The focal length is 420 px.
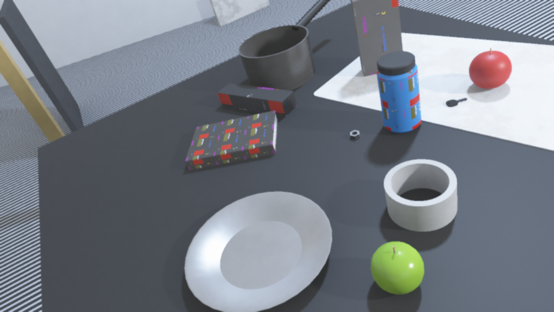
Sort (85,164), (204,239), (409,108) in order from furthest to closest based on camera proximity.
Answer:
(85,164), (409,108), (204,239)

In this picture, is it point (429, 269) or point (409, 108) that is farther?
point (409, 108)

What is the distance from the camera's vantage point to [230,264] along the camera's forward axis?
0.606m

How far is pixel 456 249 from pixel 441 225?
0.040m

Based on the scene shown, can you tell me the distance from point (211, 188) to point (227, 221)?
11.7cm

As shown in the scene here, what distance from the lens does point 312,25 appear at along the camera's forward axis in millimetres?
1261

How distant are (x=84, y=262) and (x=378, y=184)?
0.494 meters

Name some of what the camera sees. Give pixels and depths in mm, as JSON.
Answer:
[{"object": "box", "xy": [258, 99], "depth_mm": 910}, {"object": "pot", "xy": [284, 64], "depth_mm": 938}, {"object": "plate", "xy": [258, 252], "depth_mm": 610}]

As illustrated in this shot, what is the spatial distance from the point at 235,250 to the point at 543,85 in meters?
0.600

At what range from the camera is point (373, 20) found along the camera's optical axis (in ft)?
2.814

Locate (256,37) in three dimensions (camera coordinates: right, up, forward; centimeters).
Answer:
(-5.0, 29.5, 105.7)

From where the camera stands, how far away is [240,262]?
1.981 ft

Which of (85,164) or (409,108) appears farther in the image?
(85,164)

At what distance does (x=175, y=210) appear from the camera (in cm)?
74.2

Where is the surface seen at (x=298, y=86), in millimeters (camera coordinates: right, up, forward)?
(49, 159, 980)

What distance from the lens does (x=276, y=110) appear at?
896mm

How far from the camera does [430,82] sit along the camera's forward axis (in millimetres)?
847

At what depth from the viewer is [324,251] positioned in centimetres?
55.9
